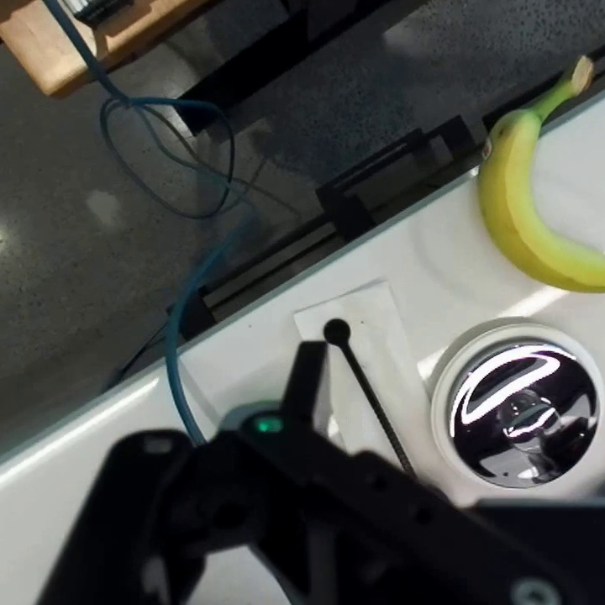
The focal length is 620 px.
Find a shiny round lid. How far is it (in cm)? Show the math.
Location: (524, 393)
Edges: (449, 413), (597, 413)
Size in the image = 597 - 449 = 148 px
Actual size ~ 12.4 cm
Depth = focal length * actual size / size in the image = 620 * 12.4 / 148 = 51.9 cm
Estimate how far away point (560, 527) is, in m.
0.092
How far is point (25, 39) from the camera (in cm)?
45.4
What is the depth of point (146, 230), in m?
1.310
